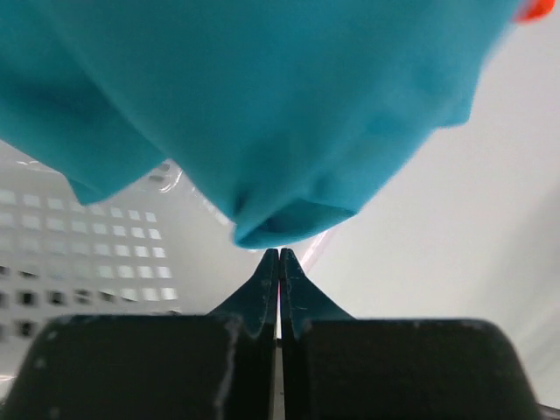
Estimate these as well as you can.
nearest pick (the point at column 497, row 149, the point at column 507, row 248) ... The point at column 497, row 149.
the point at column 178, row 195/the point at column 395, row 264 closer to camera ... The point at column 178, row 195.
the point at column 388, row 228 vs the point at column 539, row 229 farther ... The point at column 539, row 229.
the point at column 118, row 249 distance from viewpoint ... 242 mm.
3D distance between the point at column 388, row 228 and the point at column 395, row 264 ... 46 mm.
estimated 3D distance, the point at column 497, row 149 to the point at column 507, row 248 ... 132 mm.
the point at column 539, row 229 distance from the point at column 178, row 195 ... 383 mm.
